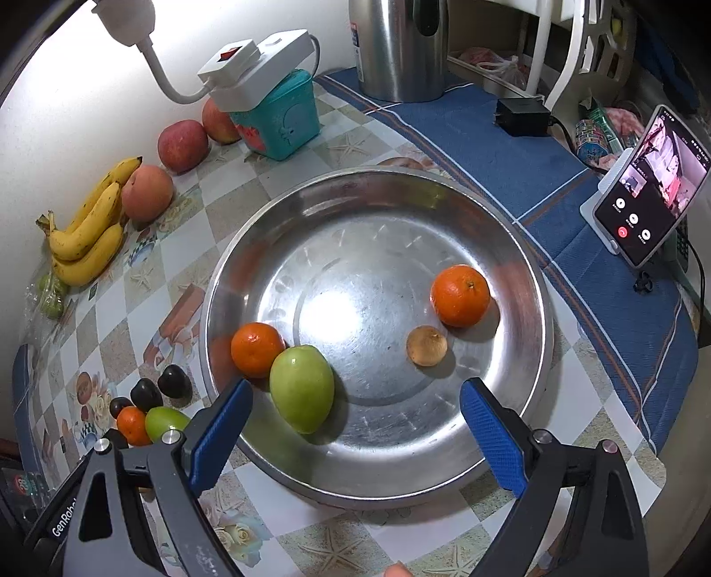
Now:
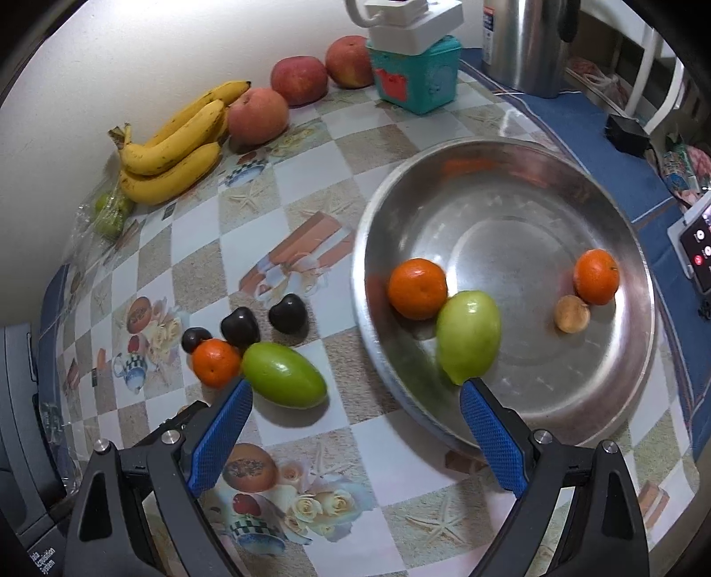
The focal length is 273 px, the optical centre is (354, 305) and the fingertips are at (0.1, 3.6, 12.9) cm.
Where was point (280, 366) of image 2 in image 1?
[169, 426]
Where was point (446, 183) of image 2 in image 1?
[290, 232]
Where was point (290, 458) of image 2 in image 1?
[200, 498]
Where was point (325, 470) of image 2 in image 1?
[225, 507]
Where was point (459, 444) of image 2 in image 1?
[301, 487]
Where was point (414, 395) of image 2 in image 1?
[256, 446]
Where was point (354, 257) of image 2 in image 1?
[200, 330]
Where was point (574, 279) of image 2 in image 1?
[433, 304]
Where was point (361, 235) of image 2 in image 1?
[205, 309]
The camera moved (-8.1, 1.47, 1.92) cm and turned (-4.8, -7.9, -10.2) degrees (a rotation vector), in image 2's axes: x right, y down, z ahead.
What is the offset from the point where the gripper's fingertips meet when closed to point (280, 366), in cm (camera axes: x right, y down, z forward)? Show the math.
In image 1: (169, 426)
Lens distortion: too large to triangulate
Estimated depth ≈ 14.8 cm
Right of the camera ≈ -4.2 cm
Down from the camera ≈ 3.5 cm
From the fingertips = (right, down, depth) - fingertips = (-4.2, 3.5, 14.8) - (0.1, 3.6, 12.9) = (-4.3, -0.1, 1.9) cm
Is that point where the fingertips would close? no
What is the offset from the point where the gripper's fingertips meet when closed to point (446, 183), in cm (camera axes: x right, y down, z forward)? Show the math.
In image 1: (290, 232)
Lens distortion: too large to triangulate
Estimated depth ≈ 18.4 cm
Right of the camera ≈ 7.0 cm
Down from the camera ≈ -9.2 cm
From the fingertips = (right, down, depth) - fingertips = (7.0, -9.2, 18.4) - (0.1, 3.6, 12.9) = (6.9, -12.8, 5.5) cm
Is that point where the fingertips would close? no
